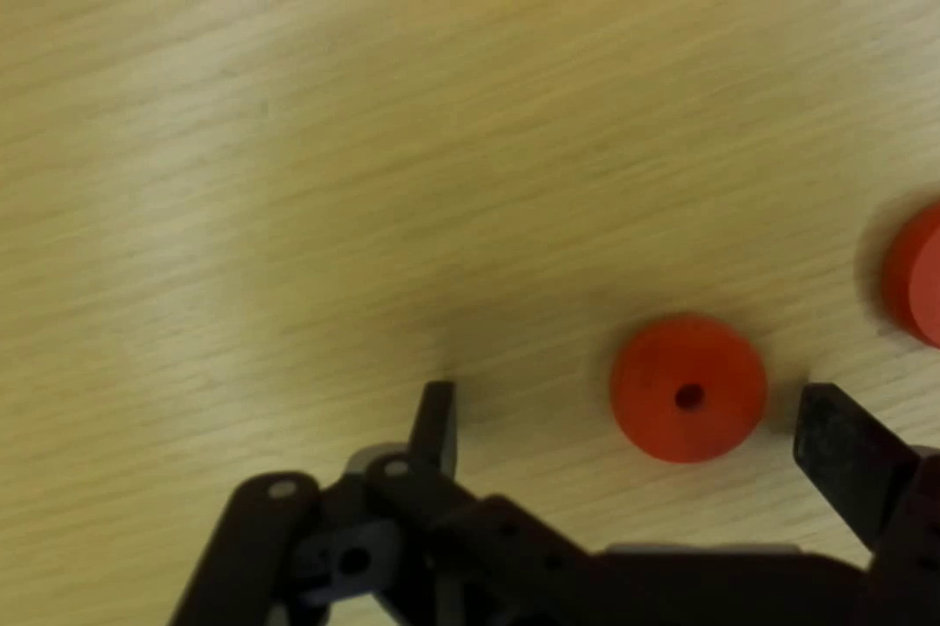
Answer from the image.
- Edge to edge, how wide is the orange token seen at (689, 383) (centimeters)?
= 3.6
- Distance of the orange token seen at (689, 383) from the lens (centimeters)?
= 15.2
